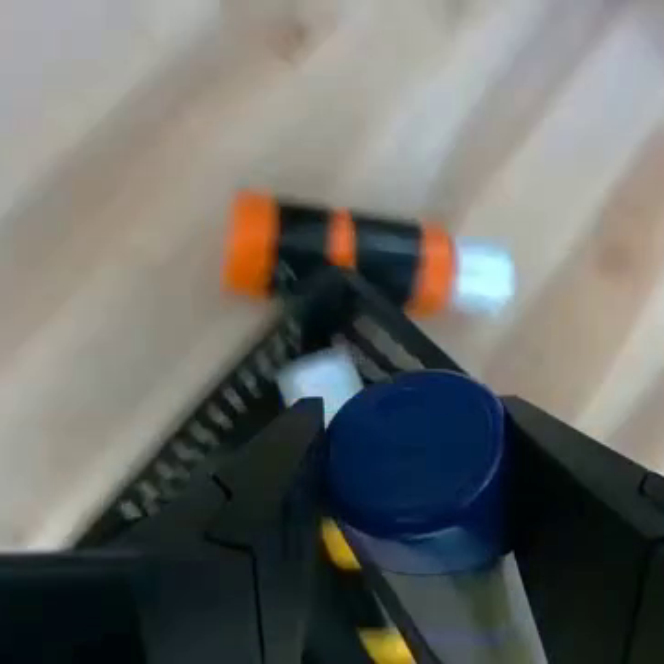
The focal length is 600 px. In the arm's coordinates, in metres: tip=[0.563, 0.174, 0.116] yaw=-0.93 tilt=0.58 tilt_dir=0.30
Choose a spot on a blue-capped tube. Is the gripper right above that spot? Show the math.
Blue-capped tube: pixel (410, 458)
Spot straight below the gripper: (422, 433)
Error right in the picture ≈ -0.008 m
Error up in the picture ≈ -0.004 m
Picture right, in the arm's axes = (cos(yaw), sin(yaw)) = (cos(-0.93), sin(-0.93)) = (0.598, -0.802)
Picture up, in the arm's axes = (-sin(yaw), cos(yaw)) = (0.802, 0.598)
Move = error right * picture right + error up * picture up = -0.008 * (0.598, -0.802) + (-0.004) * (0.802, 0.598) = (-0.008, 0.004) m
New position = tip + move = (0.563, 0.174) + (-0.008, 0.004) = (0.555, 0.178) m
Distance to move = sqrt((-0.008)^2 + 0.004^2) = 0.009 m
Lined up (within 0.02 m)? 0.009 < 0.02, so yes
